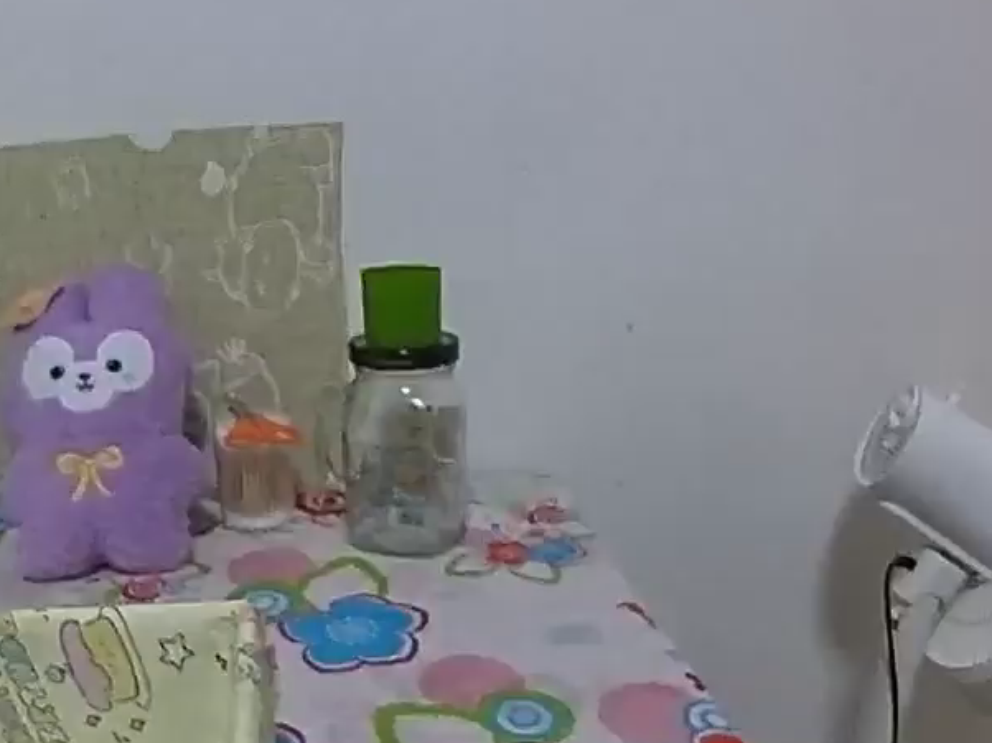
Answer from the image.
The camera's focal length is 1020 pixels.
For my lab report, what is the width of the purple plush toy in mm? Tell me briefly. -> Close to 123 millimeters.
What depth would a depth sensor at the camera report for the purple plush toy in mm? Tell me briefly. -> About 644 millimeters from the camera.
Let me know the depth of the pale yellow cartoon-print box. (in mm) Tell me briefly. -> Depth: 407 millimeters.
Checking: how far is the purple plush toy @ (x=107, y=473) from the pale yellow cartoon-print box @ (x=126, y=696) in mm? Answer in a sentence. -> I get 265 millimeters.
